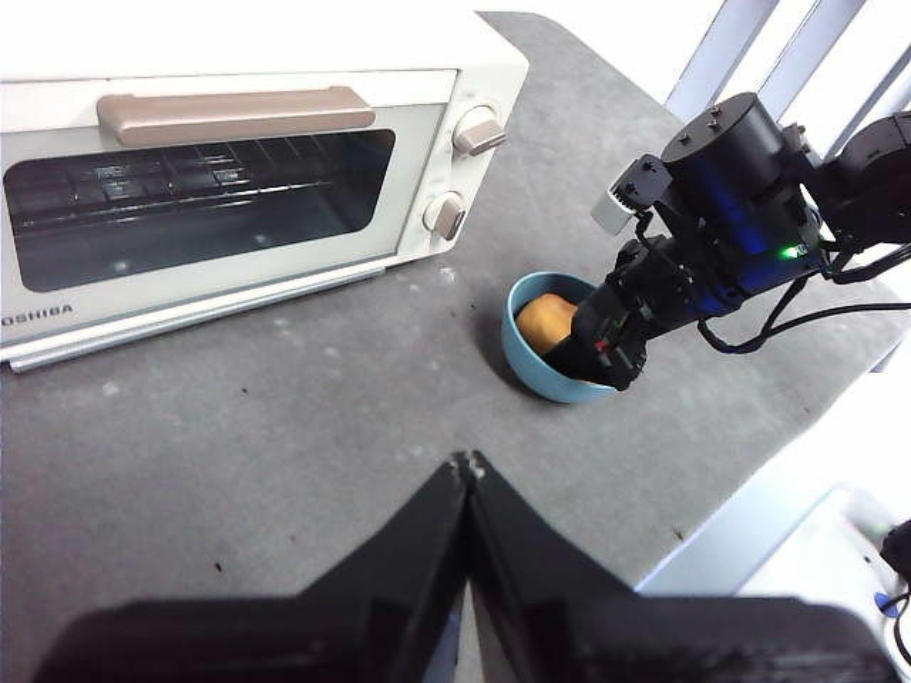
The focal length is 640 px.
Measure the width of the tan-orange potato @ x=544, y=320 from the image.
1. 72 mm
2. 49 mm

2

